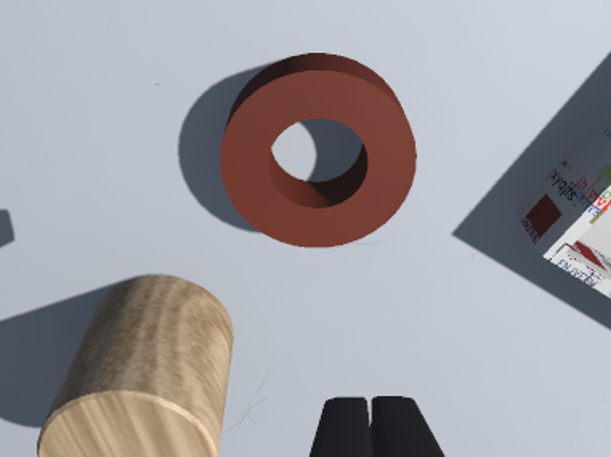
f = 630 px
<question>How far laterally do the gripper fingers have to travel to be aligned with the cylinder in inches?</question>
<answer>Left: 2.3 inches</answer>
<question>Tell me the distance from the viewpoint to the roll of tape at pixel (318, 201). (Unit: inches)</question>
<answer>Approximately 8.4 inches</answer>
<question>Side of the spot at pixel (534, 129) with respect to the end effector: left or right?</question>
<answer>Right</answer>
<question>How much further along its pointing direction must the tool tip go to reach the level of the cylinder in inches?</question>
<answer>Approximately 2.7 inches</answer>
